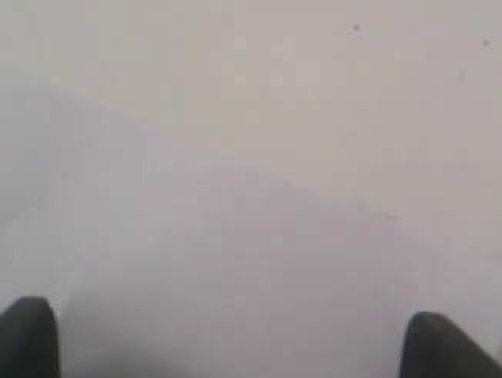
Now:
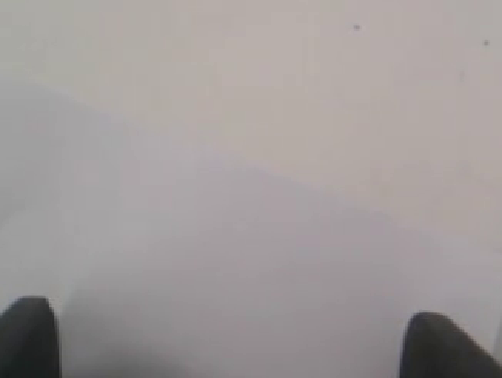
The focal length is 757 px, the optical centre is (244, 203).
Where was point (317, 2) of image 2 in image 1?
[318, 3]
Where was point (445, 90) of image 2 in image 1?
[446, 91]
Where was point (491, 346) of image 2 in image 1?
[495, 350]
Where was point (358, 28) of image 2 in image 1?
[358, 29]
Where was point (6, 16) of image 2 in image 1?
[7, 17]
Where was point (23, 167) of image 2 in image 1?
[24, 168]
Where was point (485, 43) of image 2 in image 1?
[487, 45]
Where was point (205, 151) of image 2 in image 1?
[205, 153]
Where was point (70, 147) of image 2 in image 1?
[70, 148]
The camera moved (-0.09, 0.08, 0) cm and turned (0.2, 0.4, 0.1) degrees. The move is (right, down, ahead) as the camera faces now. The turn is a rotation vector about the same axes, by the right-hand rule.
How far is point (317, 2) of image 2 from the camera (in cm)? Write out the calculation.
Same point in image 1: (318, 3)
Lens distortion: small
Without the rotation = (318, 3) rotated by (-0.2, -0.4, -0.1) degrees = (312, 6)
Parallax in x = 312 − 317 = -5 px, too small to triangulate
Depth ≈ 13.9 cm
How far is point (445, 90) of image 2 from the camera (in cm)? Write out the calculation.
Same point in image 1: (446, 91)
Lens distortion: small
Without the rotation = (446, 91) rotated by (-0.2, -0.4, -0.1) degrees = (440, 94)
Parallax in x = 440 − 445 = -5 px, too small to triangulate
Depth ≈ 13.8 cm
